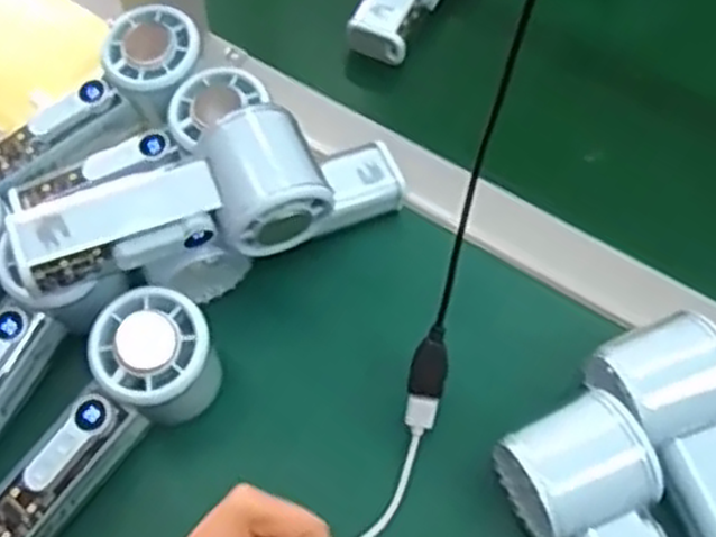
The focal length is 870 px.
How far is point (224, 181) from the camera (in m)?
0.40
